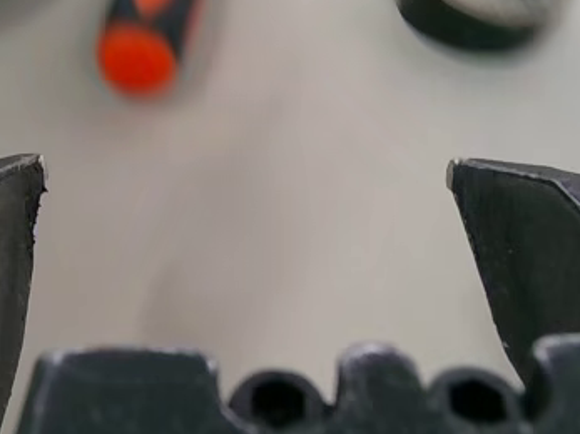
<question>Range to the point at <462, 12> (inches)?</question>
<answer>8.4 inches</answer>
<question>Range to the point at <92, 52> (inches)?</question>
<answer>7.4 inches</answer>
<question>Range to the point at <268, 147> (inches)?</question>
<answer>7.2 inches</answer>
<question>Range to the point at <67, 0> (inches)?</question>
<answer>7.8 inches</answer>
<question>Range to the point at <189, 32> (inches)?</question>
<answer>7.9 inches</answer>
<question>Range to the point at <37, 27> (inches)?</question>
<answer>7.5 inches</answer>
